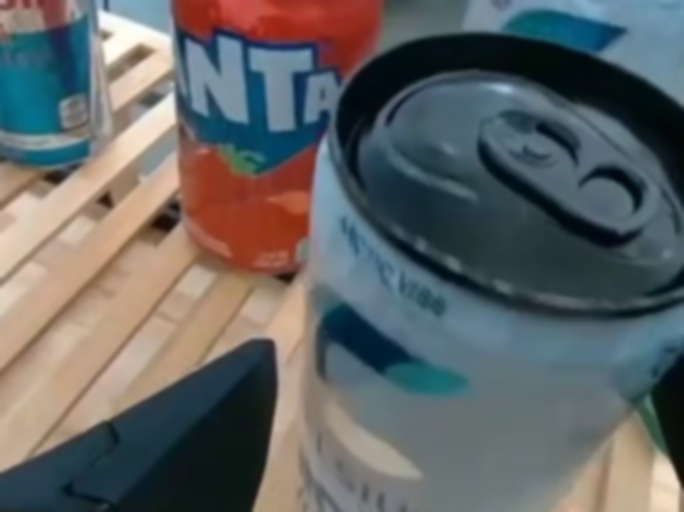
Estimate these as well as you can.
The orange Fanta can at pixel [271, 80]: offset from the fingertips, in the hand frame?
Left: 51 millimeters, up: 34 millimeters, forward: 103 millimeters.
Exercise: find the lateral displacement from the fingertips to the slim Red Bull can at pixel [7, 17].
Left: 150 millimeters.
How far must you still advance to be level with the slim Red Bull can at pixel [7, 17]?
147 millimeters.
